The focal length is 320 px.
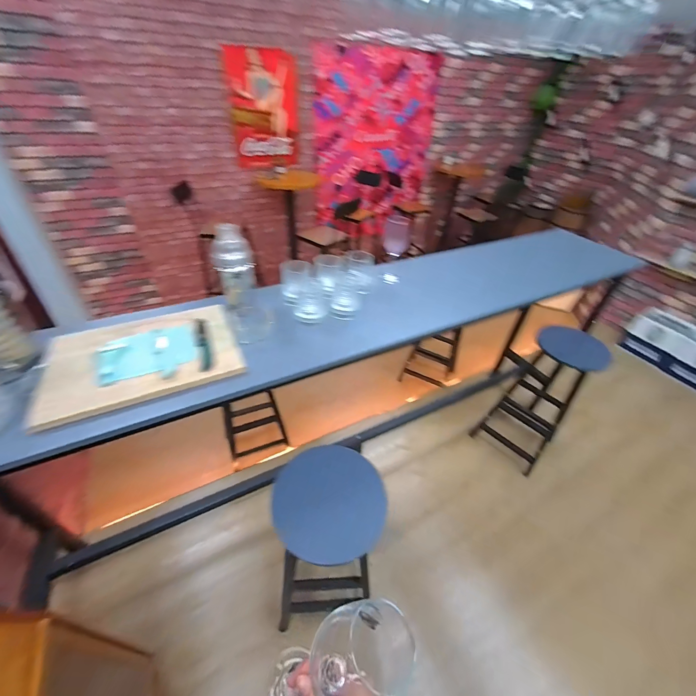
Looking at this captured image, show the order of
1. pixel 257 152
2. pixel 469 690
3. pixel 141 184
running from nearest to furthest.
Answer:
pixel 469 690 → pixel 141 184 → pixel 257 152

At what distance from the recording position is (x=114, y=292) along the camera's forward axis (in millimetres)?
2363

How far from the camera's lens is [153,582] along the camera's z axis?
115.5 centimetres

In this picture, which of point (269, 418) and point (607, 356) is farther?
point (269, 418)

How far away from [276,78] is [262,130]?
31.3 centimetres

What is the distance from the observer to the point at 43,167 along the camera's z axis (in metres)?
1.772

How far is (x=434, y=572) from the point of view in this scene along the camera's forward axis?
4.476 ft

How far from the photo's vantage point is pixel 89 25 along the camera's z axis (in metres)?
1.589

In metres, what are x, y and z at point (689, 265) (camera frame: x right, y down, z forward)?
(2.094, -0.504, 1.946)

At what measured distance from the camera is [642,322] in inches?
79.87

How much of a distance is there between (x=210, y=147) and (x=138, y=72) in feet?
1.581

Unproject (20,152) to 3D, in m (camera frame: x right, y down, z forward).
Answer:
(-1.781, -1.064, 1.727)

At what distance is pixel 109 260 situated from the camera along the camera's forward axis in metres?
2.195

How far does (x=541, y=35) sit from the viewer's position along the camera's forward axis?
0.755 meters

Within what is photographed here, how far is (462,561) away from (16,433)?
1531mm

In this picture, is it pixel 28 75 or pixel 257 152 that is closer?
pixel 28 75

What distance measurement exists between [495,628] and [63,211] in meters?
2.982

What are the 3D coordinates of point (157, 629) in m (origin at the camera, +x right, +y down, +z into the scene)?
(-0.640, 0.946, 1.064)

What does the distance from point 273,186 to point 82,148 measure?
3.648 ft

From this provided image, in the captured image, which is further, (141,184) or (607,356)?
(141,184)

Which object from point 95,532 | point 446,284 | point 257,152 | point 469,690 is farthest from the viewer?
point 257,152

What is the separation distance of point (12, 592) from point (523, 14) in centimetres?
194.8

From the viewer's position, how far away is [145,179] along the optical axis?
6.901ft
